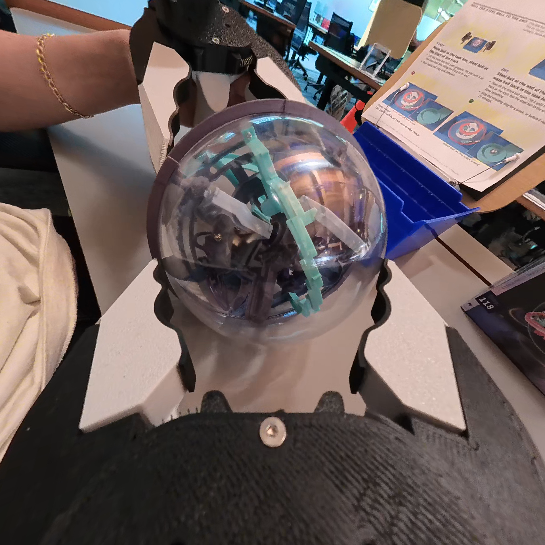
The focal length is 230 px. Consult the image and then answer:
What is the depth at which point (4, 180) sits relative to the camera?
1032mm

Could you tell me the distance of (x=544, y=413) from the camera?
285 millimetres

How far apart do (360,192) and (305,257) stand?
48mm

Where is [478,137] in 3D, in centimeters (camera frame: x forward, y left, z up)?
(39.0, -35.1, 23.1)

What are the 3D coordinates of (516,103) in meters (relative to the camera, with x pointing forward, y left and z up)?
(0.368, -0.393, 0.273)

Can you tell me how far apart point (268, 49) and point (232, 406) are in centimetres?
29.3

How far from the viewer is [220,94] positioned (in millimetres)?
195

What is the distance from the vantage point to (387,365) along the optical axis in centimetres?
6.8

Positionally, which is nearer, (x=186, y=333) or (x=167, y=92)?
(x=167, y=92)

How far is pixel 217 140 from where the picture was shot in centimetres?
11.6

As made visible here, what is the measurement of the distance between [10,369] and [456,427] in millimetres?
260

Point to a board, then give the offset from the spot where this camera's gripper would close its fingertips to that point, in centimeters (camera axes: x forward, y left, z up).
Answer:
(471, 88), offset (24.8, -34.9, 30.8)

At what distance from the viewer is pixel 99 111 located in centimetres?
25.3

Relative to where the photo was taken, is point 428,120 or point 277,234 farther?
point 428,120

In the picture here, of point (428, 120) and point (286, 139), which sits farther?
point (428, 120)

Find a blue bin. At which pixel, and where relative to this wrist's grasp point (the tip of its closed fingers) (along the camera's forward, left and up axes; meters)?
(413, 200), offset (0.282, -0.267, 0.122)

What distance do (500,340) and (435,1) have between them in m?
7.454

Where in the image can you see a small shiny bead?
(217,236)

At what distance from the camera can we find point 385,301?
3.68 inches

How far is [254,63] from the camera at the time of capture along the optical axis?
0.630 ft
